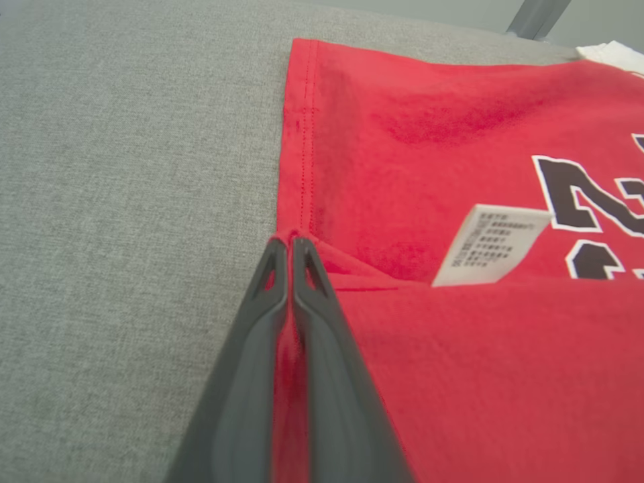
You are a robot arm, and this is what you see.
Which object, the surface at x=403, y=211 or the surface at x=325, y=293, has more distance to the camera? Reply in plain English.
Out of the surface at x=403, y=211 and the surface at x=325, y=293, the one further from the camera is the surface at x=403, y=211.
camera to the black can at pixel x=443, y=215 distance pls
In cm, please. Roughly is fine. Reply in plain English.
This image doesn't seem to have a black can in it.
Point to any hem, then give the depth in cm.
x=306, y=133, 18 cm
